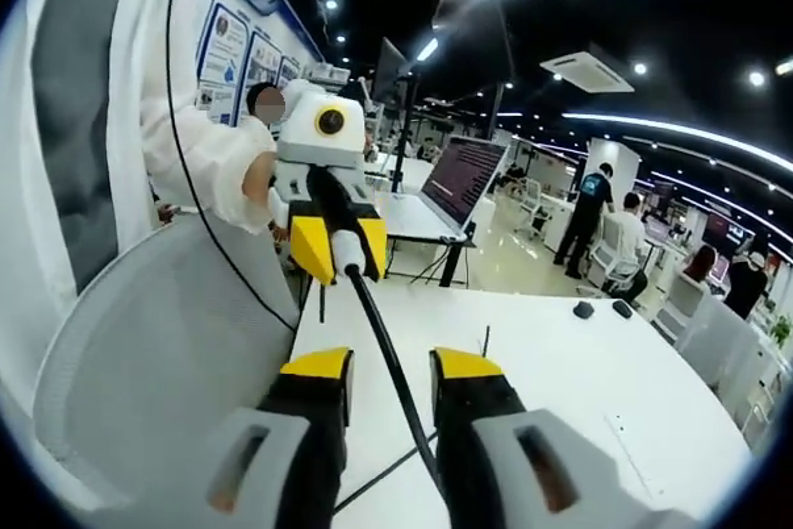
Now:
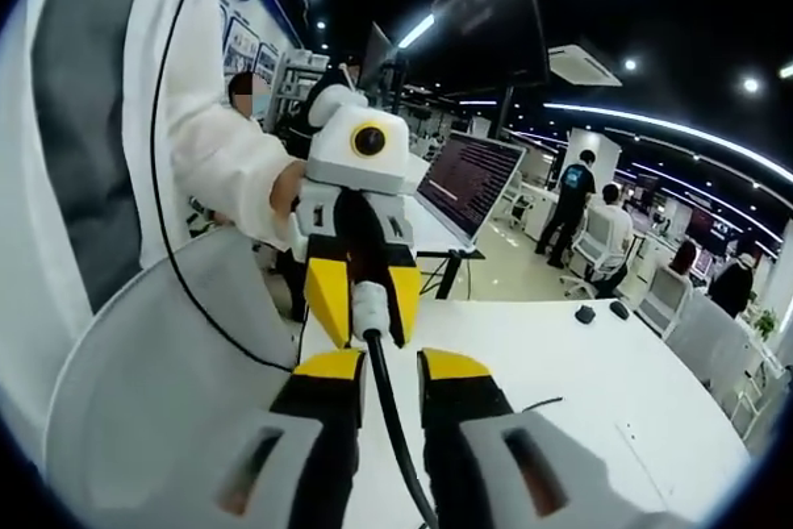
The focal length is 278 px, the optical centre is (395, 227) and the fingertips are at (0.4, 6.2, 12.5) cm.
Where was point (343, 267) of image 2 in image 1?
[321, 221]
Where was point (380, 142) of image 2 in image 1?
[340, 123]
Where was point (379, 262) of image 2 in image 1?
[349, 218]
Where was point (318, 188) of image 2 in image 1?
[291, 167]
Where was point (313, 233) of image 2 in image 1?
[292, 199]
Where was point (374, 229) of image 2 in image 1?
[341, 194]
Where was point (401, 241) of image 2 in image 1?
[366, 201]
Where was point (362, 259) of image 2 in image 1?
[334, 217]
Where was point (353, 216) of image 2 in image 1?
[322, 185]
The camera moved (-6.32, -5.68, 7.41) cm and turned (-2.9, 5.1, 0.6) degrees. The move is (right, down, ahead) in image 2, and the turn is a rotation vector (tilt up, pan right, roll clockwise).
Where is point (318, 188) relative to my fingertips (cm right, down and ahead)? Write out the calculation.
Match in image 1: (291, 167)
Lens distortion: too large to triangulate
Estimated depth ~ 20.4 cm
Right of the camera ~ -5.8 cm
Down from the camera ~ -3.0 cm
From the fingertips = (right, down, depth) - fingertips = (-5.8, -3.0, 20.4) - (0.4, 6.2, 12.5) = (-6.2, -9.2, 7.9) cm
Between the fingers? no
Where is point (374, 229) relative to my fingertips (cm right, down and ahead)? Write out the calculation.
Match in image 1: (341, 194)
Lens distortion: small
Without the rotation = (341, 194) rotated by (2.9, -5.1, -0.6) degrees = (314, 179)
Shift in x = 314 - 374 = -60 px
Pixels from centre = 314 - 395 = -81 px
Depth = (focal length * move right - pixels from centre * move ahead) / shift = (278 * (-6.32) - (-81) * 7.41) / (-60) = (-1756.96 - (-600.21)) / (-60) = -1156.75 / (-60) = 19.3 cm
Right of the camera = (x - centre x) * depth / focal length = (374 - 395) * 19.3 / 278 = -1.5 cm
Down from the camera = (y - centre y) * depth / focal length = (229 - 227) * 19.3 / 278 = 0.1 cm
From the fingertips = (right, down, depth) - fingertips = (-1.5, 0.1, 19.3) - (0.4, 6.2, 12.5) = (-1.9, -6.1, 6.8) cm
Between the fingers? no
